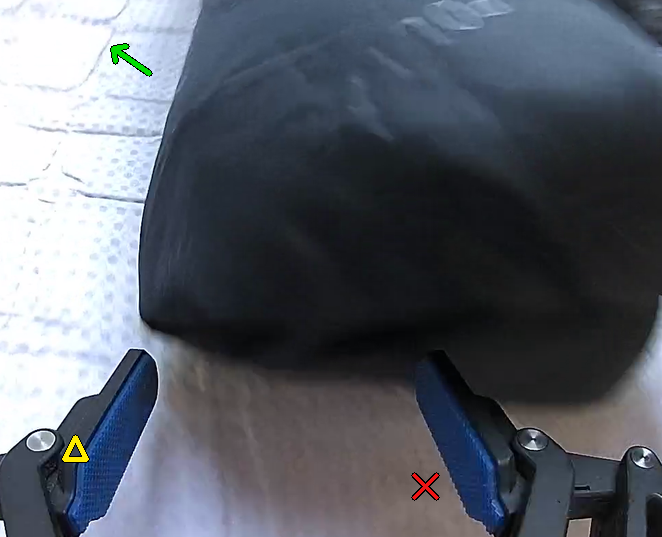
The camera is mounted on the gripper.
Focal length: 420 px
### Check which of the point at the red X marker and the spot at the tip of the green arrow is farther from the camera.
The spot at the tip of the green arrow.

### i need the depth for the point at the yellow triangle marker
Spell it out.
Seven centimetres.

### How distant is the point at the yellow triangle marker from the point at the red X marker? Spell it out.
Thirteen centimetres.

